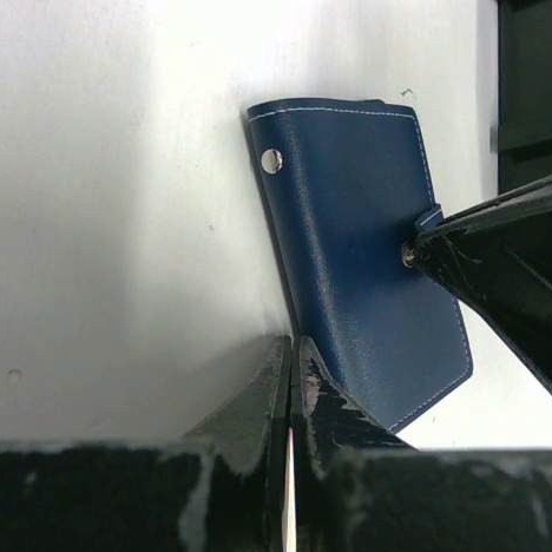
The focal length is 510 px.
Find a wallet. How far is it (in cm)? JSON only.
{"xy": [340, 152], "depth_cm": 15.5}
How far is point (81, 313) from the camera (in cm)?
11.3
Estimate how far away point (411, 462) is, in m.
0.03
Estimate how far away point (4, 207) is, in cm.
10.3
